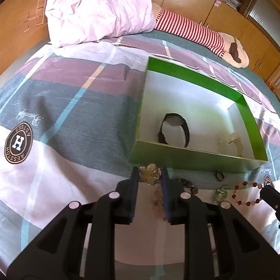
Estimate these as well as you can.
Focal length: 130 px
If you stretched a string from the gold flower brooch at (150,178) straight to the spot at (138,219), how long would it be? In m, please. Round it. Number only. 0.08
I'd like the distance from the camera to the green box at (192,74). In m, please. Round it. Number only. 0.26
Compare the depth of the pale green charm at (221,194) and the gold flower brooch at (150,178). Which is farther? pale green charm
